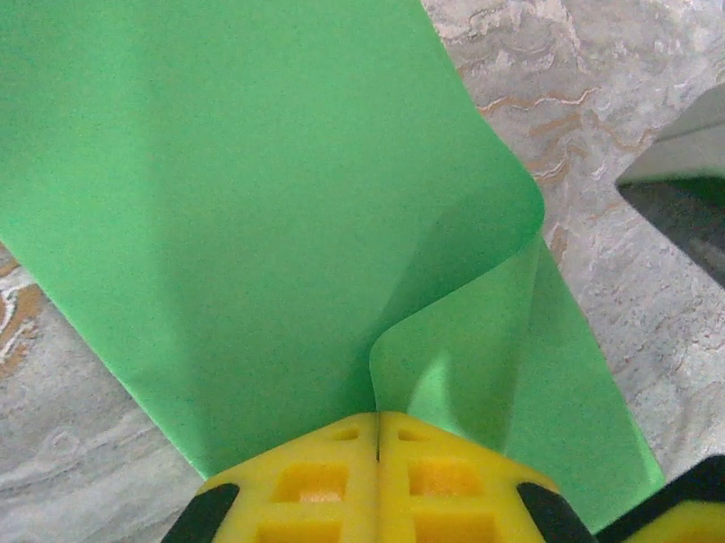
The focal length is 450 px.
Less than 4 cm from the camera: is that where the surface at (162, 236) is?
No
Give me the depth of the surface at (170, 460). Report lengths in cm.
8 cm
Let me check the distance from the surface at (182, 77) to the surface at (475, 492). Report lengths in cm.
9 cm
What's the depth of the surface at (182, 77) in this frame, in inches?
3 in
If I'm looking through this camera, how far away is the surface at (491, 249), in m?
0.11 m
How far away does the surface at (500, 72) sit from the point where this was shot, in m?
0.12 m
